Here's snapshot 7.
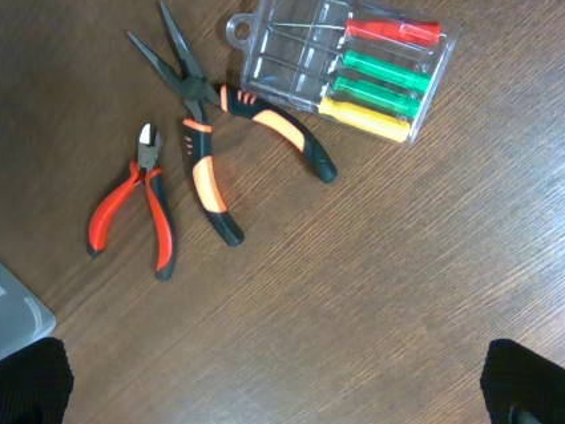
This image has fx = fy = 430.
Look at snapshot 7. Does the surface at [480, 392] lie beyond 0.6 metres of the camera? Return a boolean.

False

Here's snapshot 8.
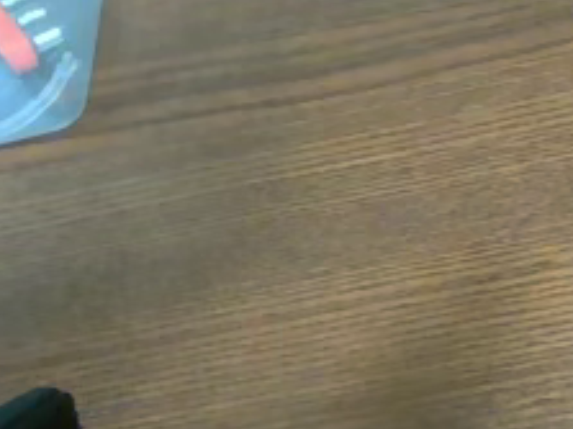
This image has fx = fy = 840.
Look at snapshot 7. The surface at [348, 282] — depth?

Roughly 0.299 metres

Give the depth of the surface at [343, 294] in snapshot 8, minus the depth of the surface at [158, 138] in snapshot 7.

-0.071 metres

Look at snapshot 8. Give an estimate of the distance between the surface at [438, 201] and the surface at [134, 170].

Roughly 0.097 metres

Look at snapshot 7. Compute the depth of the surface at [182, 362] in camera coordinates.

Roughly 0.339 metres

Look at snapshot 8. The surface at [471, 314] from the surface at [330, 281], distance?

Roughly 0.041 metres

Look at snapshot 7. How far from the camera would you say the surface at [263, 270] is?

Roughly 0.309 metres

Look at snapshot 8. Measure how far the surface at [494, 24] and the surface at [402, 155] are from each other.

Roughly 0.056 metres

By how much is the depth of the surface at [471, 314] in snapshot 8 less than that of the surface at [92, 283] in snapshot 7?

0.125 metres

